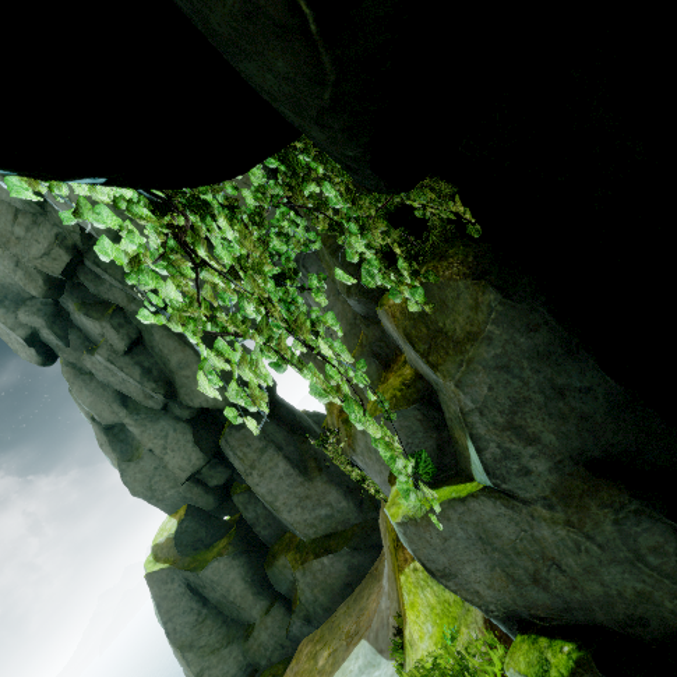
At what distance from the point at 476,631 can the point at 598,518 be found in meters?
3.08

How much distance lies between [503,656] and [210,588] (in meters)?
13.3

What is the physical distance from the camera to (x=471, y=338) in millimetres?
4332

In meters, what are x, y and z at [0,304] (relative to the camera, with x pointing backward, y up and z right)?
(-17.11, 1.24, -12.65)

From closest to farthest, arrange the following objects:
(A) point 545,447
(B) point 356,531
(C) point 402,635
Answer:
(A) point 545,447 < (C) point 402,635 < (B) point 356,531

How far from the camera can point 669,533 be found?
3867 millimetres

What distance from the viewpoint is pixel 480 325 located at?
13.9 feet

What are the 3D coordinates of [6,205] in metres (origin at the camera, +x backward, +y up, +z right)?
(-13.39, 3.87, -9.71)

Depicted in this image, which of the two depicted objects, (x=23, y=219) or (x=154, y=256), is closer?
(x=154, y=256)

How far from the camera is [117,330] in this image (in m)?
15.3

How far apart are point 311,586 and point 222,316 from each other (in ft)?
46.3

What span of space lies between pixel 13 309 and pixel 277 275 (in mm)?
17690

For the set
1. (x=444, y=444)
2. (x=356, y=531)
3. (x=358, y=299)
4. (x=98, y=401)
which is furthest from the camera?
(x=98, y=401)

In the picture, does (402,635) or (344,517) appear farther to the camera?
(344,517)

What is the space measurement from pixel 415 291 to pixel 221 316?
2078 mm

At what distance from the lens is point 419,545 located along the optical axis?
5.20m

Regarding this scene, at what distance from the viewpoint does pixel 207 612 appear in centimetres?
1585

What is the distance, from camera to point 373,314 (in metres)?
6.68

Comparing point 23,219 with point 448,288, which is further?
point 23,219

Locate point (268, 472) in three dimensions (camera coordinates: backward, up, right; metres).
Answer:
(-15.73, -4.73, -2.43)

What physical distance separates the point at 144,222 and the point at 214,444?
1541cm

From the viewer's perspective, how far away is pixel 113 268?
541 inches

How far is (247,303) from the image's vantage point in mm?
3087
